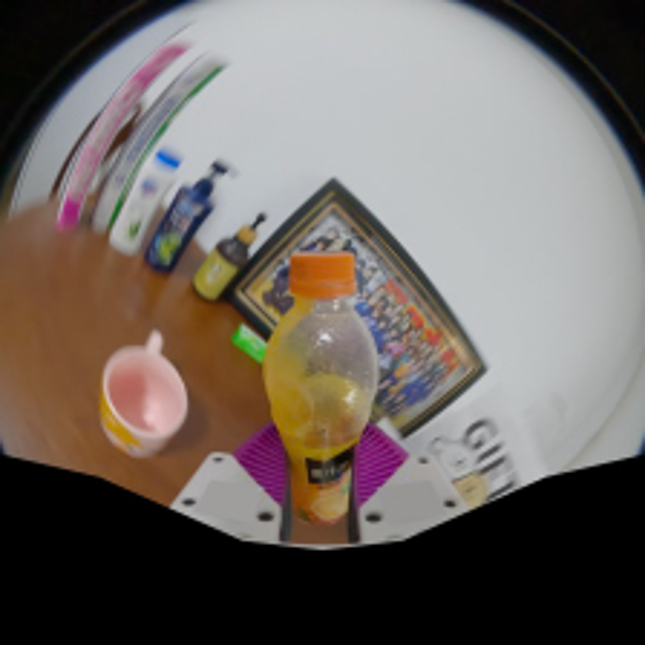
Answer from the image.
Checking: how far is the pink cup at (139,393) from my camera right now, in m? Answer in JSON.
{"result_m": 0.232}

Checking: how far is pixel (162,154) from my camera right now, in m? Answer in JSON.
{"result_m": 0.284}

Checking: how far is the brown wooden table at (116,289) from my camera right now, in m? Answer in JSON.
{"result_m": 0.308}

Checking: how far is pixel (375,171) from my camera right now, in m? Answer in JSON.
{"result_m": 0.488}

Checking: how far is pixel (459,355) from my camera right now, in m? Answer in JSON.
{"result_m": 0.584}

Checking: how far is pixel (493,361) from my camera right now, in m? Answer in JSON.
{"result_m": 0.620}

